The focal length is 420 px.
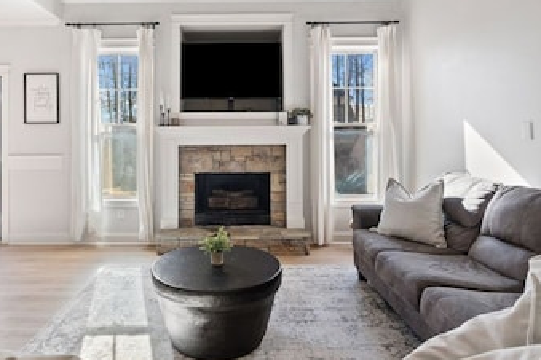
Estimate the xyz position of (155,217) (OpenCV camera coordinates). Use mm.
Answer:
(-1406, 444, 4954)

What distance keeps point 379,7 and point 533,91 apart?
8.39 ft

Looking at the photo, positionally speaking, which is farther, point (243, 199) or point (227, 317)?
point (243, 199)

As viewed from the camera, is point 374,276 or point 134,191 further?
point 134,191

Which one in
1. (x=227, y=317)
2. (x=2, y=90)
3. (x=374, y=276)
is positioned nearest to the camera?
(x=227, y=317)

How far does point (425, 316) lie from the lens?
236 centimetres

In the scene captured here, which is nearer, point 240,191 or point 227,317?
point 227,317

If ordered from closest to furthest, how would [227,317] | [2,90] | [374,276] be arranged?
[227,317], [374,276], [2,90]

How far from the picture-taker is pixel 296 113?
4.97 metres

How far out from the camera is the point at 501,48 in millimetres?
3418

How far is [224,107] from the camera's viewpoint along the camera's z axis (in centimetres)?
503

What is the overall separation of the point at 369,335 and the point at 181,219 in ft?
9.28

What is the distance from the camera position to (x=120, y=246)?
4877 millimetres

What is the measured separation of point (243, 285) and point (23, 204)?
3857 mm

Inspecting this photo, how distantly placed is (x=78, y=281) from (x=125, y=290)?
1.87 ft

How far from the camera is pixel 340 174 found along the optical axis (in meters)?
5.28

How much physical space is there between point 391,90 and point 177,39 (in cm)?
265

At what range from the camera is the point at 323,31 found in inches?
195

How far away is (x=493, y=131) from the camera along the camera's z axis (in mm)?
3591

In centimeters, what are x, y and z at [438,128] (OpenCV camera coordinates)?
(175, -56, 454)

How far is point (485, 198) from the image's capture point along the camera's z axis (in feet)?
10.6

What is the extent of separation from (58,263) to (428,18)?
15.4 feet

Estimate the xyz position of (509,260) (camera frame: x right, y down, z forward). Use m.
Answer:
(1.40, 0.47, 2.62)
